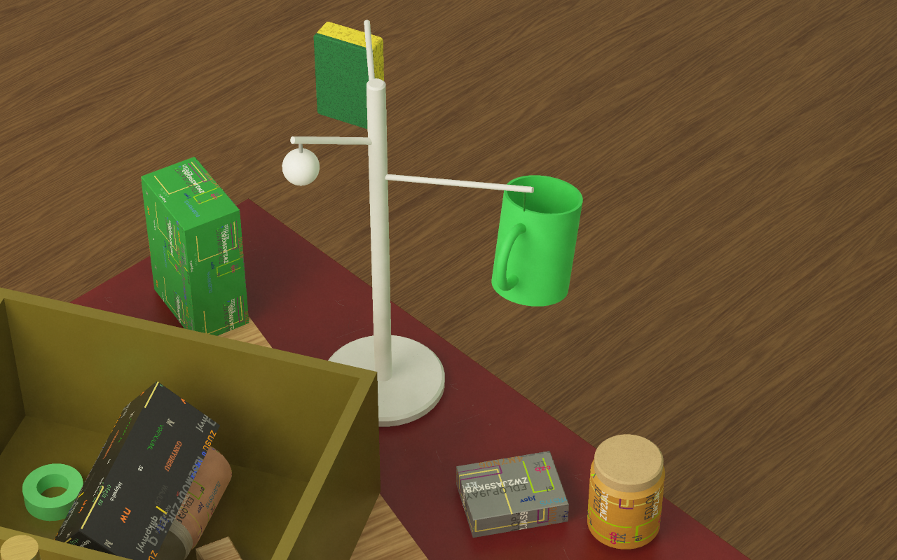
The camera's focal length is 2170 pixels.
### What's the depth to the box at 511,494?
Depth: 2.16 m.

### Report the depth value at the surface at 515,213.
Around 2.07 m.

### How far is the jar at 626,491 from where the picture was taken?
About 2.08 m from the camera.

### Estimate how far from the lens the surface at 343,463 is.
It's 2.02 m away.

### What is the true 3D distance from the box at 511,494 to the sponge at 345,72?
0.47 m

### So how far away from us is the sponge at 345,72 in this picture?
Somewhere near 2.24 m.

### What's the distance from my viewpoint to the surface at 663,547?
Looks like 2.14 m.

